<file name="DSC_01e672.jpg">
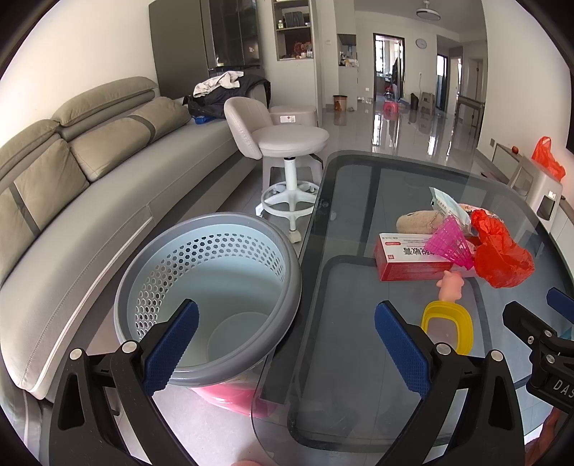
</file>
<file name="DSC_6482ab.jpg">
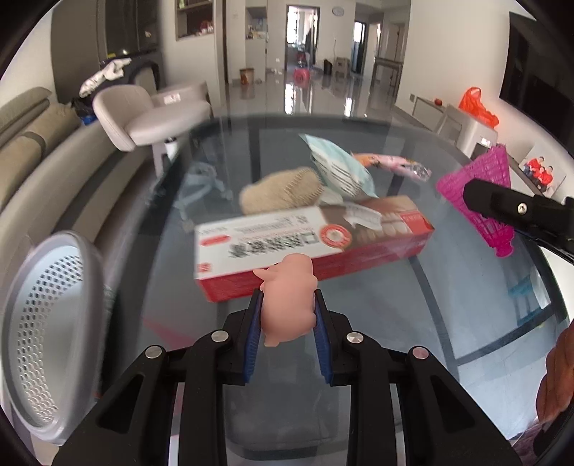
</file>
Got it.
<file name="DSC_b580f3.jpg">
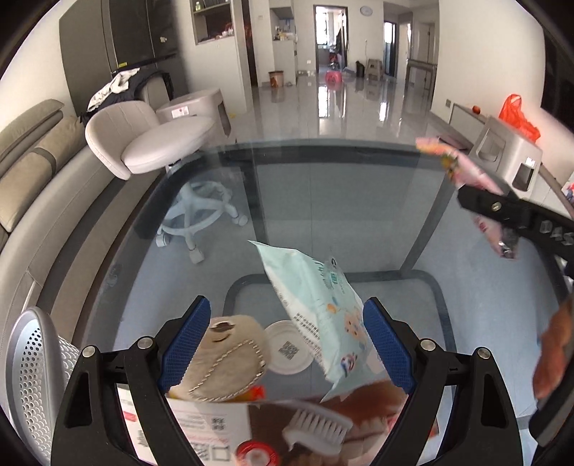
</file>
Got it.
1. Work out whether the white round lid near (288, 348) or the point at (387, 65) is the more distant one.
The more distant is the point at (387, 65).
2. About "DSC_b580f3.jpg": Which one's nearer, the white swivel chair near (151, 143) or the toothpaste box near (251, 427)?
The toothpaste box is closest.
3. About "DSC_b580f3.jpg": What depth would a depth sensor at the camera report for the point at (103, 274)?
About 604 mm.
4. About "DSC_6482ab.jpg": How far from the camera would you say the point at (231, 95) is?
The point at (231, 95) sits about 2441 mm away.
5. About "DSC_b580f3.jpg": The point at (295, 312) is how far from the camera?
About 120 mm.
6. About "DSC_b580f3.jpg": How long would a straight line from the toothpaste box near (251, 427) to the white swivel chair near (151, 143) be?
Around 686 mm.
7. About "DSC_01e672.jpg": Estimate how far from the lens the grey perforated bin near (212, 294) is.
About 418 mm.
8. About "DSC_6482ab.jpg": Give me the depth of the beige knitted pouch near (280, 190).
That's 174 mm.
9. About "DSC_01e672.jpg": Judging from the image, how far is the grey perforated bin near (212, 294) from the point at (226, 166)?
About 677 mm.
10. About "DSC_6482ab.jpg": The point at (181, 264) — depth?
Approximately 191 mm.
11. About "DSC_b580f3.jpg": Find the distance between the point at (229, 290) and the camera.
The camera is 194 mm from the point at (229, 290).
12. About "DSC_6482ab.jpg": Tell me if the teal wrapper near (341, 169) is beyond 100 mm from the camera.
yes
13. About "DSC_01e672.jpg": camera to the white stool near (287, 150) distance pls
709 mm or so.
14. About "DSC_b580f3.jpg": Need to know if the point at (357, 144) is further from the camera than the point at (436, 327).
yes
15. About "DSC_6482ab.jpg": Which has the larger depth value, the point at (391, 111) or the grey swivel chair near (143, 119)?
The point at (391, 111) is further.
